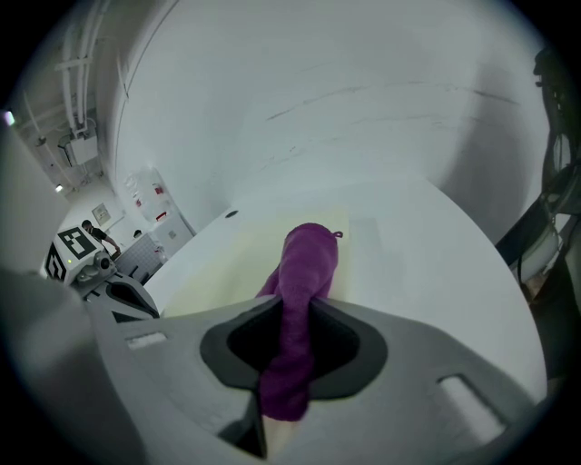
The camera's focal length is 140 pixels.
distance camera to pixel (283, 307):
0.097 m
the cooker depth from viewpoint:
Not in this picture
